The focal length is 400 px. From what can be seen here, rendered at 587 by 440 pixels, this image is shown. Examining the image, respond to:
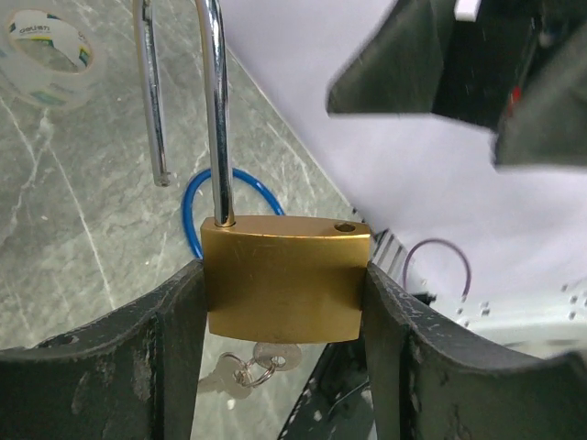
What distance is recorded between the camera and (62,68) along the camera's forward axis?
0.469 meters

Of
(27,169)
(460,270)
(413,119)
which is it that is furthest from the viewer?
(460,270)

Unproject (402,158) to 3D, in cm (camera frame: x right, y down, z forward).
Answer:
(20.0, -11.4, 72.3)

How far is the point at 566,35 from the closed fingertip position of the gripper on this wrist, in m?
0.157

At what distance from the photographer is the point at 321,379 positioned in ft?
1.739

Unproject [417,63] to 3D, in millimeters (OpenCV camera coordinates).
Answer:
(59, -75, 187)

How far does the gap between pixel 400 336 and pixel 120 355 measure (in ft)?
0.181

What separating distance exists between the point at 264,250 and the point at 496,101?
13.8 centimetres

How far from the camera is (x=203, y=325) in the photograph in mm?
126

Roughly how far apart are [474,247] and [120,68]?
0.668 meters

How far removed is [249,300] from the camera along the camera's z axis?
135mm

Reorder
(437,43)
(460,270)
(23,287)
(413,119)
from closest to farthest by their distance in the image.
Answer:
(437,43) → (23,287) → (413,119) → (460,270)

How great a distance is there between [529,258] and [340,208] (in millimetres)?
359

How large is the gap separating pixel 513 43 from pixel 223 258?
161mm

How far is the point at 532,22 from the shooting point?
6.73 inches

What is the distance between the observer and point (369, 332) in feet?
0.400

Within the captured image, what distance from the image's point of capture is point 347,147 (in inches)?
29.99

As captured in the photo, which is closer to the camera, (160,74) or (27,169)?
(27,169)

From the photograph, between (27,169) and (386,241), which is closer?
(27,169)

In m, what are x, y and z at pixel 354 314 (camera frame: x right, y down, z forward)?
(0.021, 0.033, 0.137)

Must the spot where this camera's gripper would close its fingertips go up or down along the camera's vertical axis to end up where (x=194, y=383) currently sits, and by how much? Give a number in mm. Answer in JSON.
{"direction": "down", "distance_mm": 30}

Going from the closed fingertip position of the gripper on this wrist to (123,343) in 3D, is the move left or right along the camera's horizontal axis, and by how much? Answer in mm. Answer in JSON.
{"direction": "left", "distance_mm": 30}

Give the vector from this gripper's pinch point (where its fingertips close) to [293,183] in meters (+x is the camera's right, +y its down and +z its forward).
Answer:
(0.001, -0.080, 0.525)

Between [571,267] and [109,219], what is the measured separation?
2.432 feet

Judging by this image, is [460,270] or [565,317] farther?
[460,270]

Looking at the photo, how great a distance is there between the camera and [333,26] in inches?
25.92

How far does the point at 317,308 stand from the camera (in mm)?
135
